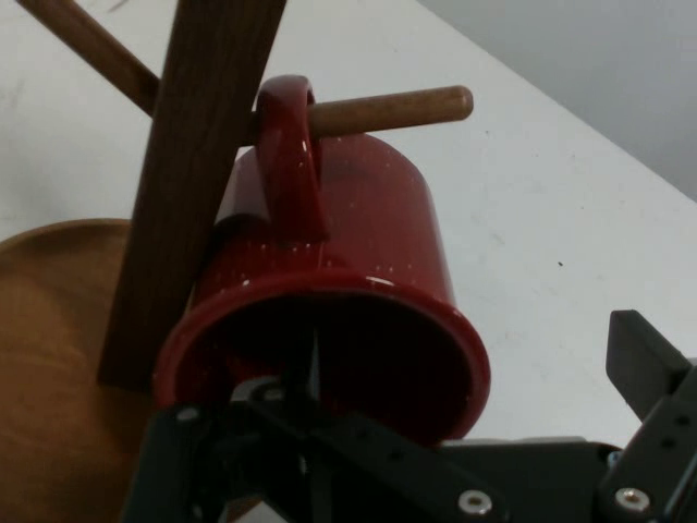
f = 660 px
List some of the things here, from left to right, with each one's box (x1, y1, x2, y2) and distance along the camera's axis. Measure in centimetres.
- wooden mug rack: [0, 0, 473, 522]; 27.2 cm
- red mug: [154, 76, 490, 445]; 18.4 cm

